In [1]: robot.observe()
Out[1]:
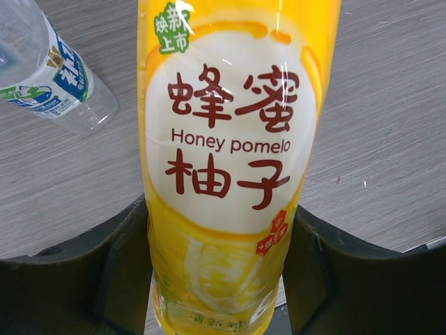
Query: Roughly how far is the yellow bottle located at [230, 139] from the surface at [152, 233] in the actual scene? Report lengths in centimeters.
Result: roughly 5.1 cm
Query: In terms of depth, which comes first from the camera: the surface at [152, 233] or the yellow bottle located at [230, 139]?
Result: the yellow bottle located at [230, 139]
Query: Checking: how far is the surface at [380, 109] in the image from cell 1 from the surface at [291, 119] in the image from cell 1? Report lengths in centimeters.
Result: roughly 34.9 cm
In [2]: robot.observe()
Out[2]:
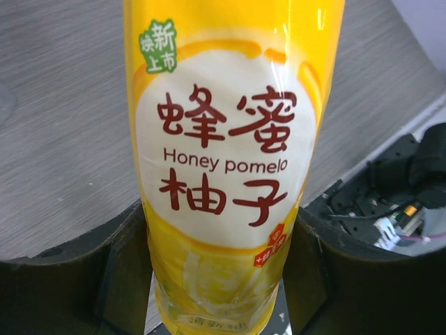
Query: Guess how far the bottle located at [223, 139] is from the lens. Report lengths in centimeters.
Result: roughly 7.3 cm
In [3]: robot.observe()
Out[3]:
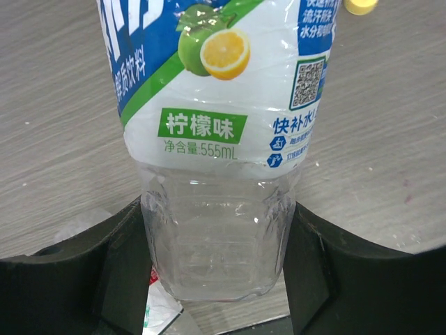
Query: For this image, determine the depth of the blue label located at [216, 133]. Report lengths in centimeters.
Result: roughly 7.8 cm
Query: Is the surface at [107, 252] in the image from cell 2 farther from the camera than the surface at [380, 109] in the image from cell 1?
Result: no
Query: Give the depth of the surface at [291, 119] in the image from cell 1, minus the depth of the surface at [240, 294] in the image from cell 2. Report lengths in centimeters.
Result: -2.9 cm
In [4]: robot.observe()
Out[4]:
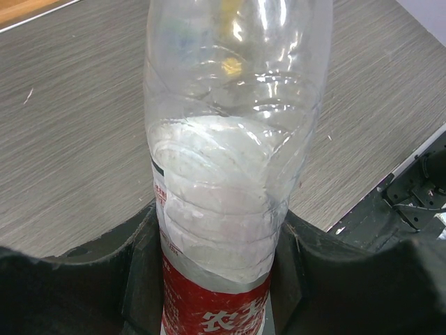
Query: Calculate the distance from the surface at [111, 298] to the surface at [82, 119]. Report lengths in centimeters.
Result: roughly 34.0 cm
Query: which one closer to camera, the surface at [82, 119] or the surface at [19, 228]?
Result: the surface at [19, 228]
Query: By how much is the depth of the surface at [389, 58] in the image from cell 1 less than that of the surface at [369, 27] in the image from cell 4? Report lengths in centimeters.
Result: 14.4 cm
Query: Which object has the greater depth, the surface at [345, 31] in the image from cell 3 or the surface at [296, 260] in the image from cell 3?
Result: the surface at [345, 31] in the image from cell 3
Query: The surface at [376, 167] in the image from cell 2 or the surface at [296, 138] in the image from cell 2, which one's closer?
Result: the surface at [296, 138] in the image from cell 2
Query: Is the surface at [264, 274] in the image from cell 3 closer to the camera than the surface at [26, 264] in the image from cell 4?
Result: no
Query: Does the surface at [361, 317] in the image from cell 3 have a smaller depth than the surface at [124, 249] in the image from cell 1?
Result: yes
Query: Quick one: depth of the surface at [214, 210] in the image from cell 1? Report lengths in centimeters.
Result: roughly 8.2 cm
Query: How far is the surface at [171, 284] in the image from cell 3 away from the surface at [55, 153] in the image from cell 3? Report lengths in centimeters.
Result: roughly 26.6 cm
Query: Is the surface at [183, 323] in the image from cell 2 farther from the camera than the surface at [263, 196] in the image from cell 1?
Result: yes
